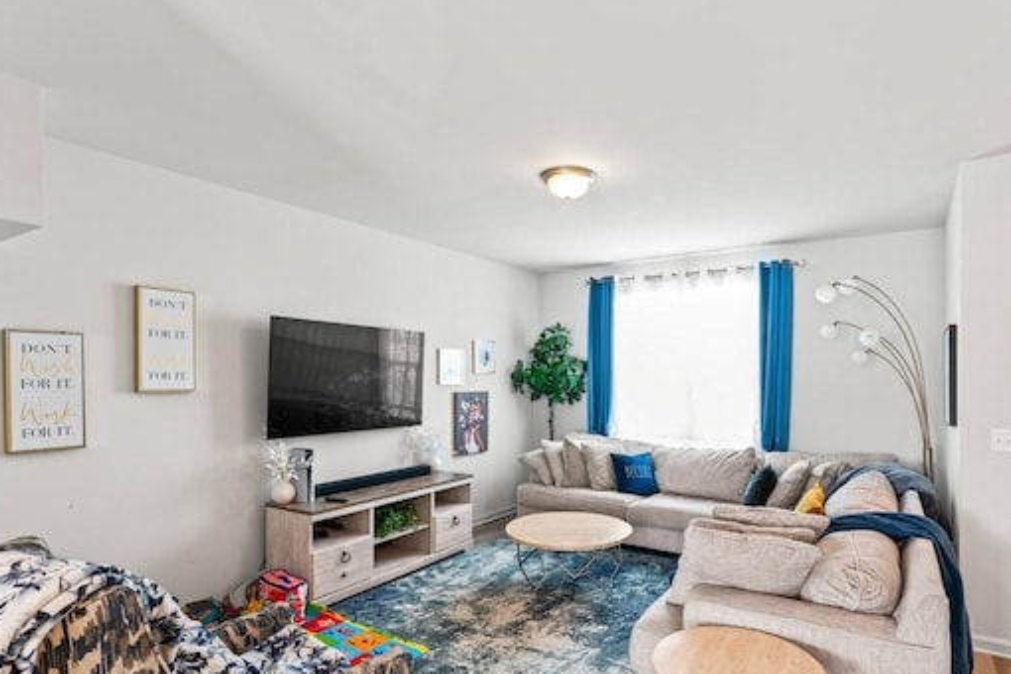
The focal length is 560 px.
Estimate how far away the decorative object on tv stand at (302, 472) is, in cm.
372.5
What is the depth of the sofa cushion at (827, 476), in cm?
431.6
